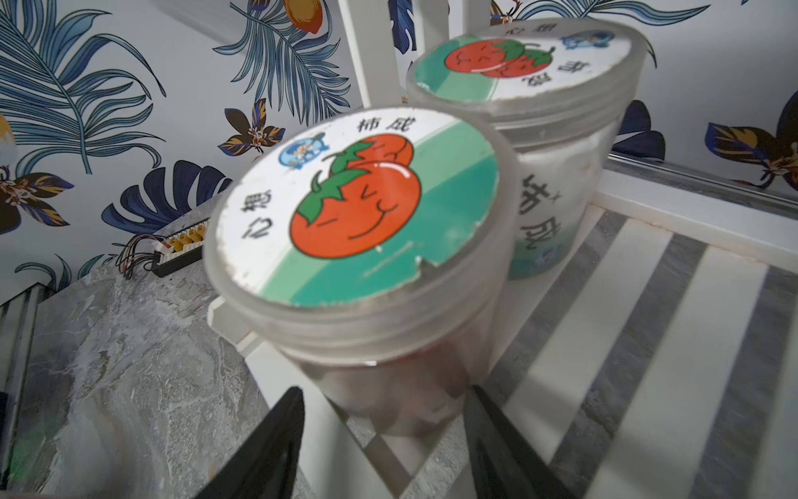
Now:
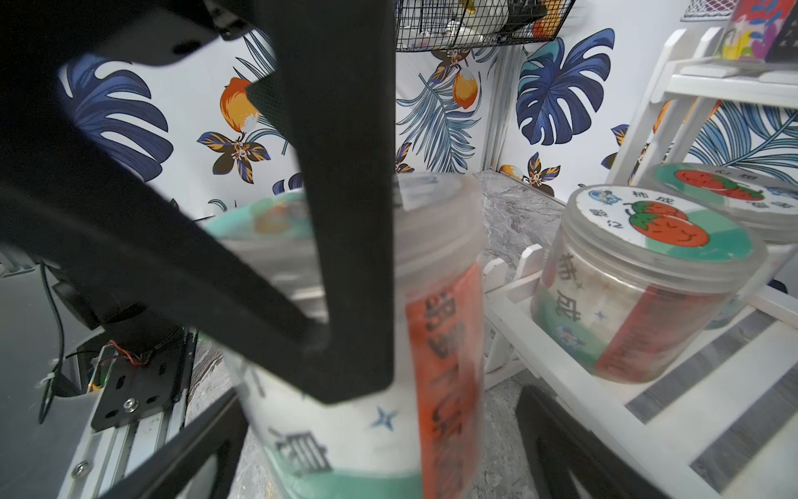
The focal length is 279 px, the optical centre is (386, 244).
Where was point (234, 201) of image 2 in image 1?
[57, 255]
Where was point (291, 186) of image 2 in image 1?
[129, 208]
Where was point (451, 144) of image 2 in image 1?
[317, 83]
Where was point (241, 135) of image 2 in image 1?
[3, 171]
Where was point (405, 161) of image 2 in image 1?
[269, 123]
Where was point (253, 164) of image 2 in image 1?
[50, 200]
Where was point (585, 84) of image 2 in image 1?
out of view
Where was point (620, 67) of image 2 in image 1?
out of view
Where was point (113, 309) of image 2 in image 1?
out of view
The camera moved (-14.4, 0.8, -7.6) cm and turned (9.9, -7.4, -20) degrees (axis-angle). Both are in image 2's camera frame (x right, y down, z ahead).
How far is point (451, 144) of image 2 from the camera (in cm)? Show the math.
In image 1: (317, 83)
Lens distortion: small, but non-square pixels can throw off triangulation
Estimated depth ≈ 74.0 cm
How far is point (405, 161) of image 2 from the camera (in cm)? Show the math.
In image 1: (269, 123)
Lens distortion: small, but non-square pixels can throw off triangulation
Estimated depth ≈ 71.9 cm
